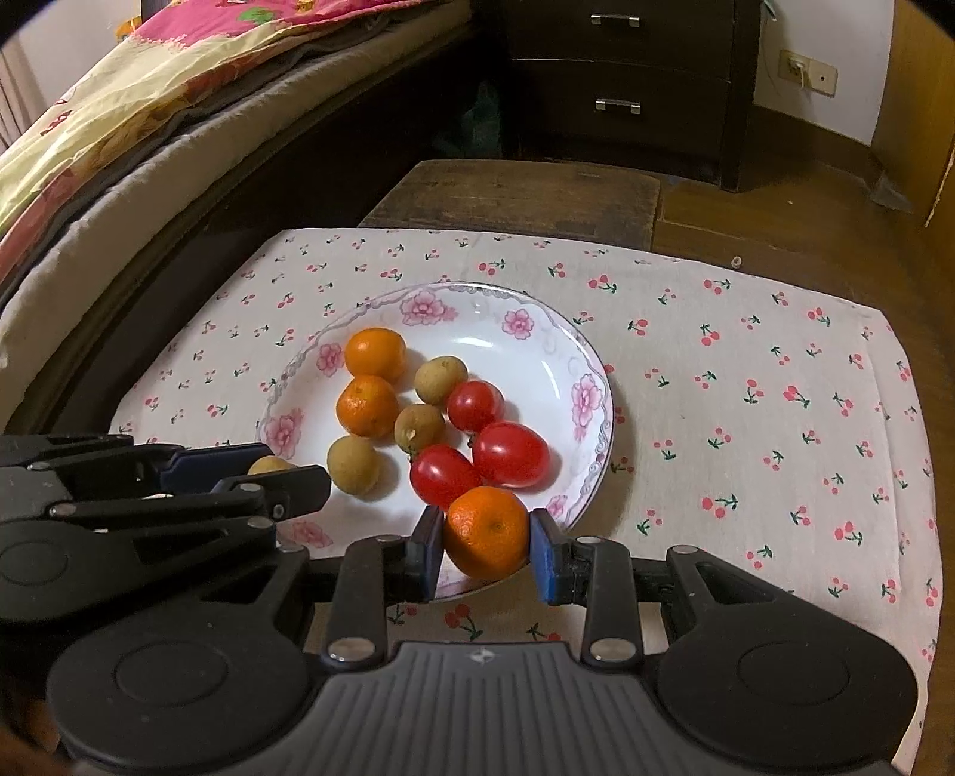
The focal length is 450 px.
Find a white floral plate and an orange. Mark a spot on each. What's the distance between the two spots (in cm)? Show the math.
White floral plate: at (512, 343), depth ≈ 25.5 cm
Orange: at (485, 523), depth ≈ 13.6 cm
Gap in the image plane ≈ 7.7 cm
Depth gap = 25.5 − 13.6 = 11.9 cm
Total distance = √(gap in the image plane² + depth gap²) = √(7.7² + 11.9²) = 14.2 cm
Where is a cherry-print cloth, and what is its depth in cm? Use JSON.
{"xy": [770, 443], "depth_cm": 20.7}
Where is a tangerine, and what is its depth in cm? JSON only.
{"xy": [373, 351], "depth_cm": 23.9}
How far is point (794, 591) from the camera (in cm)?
16.3
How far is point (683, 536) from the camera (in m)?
0.192
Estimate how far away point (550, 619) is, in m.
0.183
